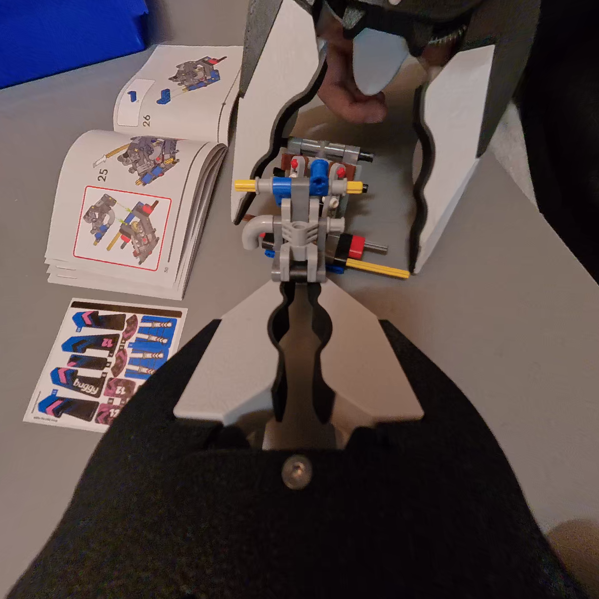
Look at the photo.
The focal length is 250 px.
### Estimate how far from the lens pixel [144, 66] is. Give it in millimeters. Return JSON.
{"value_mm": 243}

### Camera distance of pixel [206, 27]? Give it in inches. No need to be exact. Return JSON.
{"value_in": 11}

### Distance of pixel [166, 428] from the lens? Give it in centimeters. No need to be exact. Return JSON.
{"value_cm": 6}

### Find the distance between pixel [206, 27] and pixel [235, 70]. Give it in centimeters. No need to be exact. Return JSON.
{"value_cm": 9}

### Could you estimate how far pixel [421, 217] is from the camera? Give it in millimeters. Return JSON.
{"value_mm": 138}

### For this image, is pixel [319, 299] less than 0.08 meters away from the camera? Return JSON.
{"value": false}

